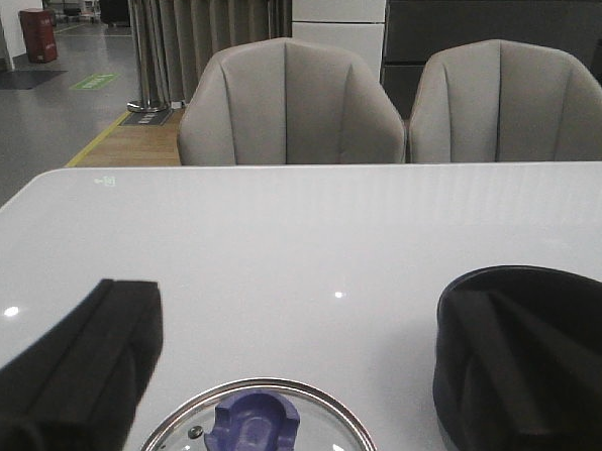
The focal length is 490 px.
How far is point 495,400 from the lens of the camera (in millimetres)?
80

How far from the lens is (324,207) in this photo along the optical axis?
73.1cm

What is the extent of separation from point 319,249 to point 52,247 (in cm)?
32.9

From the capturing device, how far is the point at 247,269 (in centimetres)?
58.3

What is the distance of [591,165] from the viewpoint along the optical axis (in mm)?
890

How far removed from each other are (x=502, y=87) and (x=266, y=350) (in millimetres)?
982

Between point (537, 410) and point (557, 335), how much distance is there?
0.015 metres

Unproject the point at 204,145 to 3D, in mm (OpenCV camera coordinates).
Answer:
(-205, -170, 1051)

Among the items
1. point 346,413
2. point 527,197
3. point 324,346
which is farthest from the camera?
point 527,197

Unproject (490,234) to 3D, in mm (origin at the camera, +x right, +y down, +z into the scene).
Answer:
(254, 12, 666)

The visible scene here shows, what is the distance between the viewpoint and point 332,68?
3.679ft

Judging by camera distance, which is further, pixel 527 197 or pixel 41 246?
pixel 527 197

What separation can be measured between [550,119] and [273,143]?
0.649 m

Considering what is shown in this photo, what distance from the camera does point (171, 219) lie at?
69.1cm

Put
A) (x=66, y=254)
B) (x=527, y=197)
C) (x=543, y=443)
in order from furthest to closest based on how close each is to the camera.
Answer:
(x=527, y=197)
(x=66, y=254)
(x=543, y=443)

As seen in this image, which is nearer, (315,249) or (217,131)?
(315,249)

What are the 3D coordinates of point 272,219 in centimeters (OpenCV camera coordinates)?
(-4.1, -0.9, 69.7)

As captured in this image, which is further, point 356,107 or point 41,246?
point 356,107

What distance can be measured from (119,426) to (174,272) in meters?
0.505

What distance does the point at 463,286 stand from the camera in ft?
1.339

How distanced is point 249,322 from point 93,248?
24.7 centimetres

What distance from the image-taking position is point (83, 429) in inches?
2.80

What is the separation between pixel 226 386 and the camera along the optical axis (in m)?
0.413
